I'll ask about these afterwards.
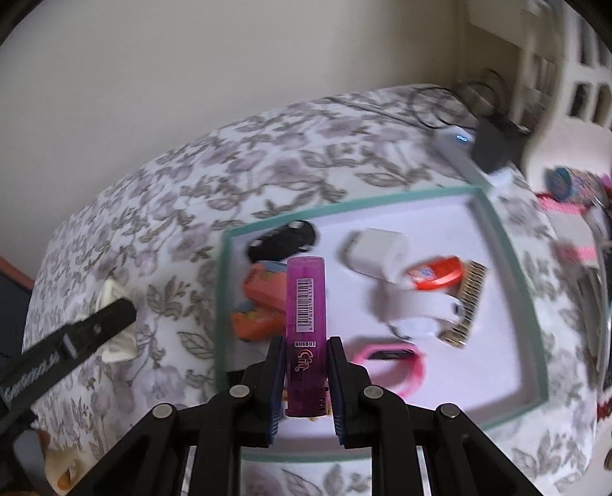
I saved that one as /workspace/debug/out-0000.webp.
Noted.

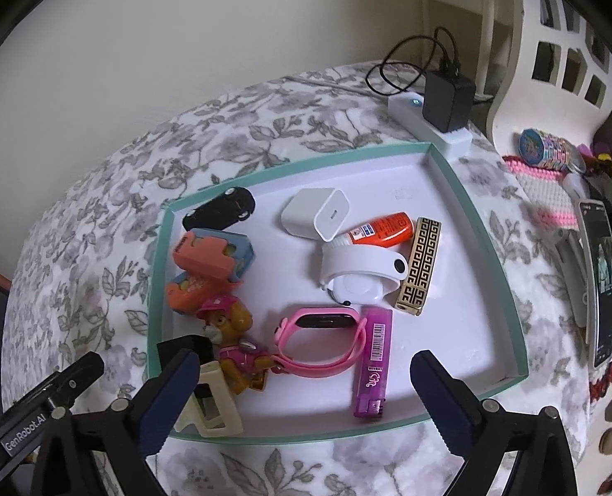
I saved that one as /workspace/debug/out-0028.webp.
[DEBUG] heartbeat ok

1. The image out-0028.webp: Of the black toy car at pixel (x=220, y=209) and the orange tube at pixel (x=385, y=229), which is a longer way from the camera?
The black toy car
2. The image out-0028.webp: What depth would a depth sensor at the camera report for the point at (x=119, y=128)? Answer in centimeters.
Roughly 42.3 centimetres
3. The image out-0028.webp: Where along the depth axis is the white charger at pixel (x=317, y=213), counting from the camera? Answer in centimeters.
Roughly 18.7 centimetres
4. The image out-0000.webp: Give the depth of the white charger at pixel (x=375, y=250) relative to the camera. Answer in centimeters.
Roughly 21.3 centimetres
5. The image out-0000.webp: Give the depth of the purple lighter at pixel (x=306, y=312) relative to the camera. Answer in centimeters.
Roughly 11.7 centimetres
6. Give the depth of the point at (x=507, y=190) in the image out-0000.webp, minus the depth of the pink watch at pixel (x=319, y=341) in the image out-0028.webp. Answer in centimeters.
6.9 centimetres
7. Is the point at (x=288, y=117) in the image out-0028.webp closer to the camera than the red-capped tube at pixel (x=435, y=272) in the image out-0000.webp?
No
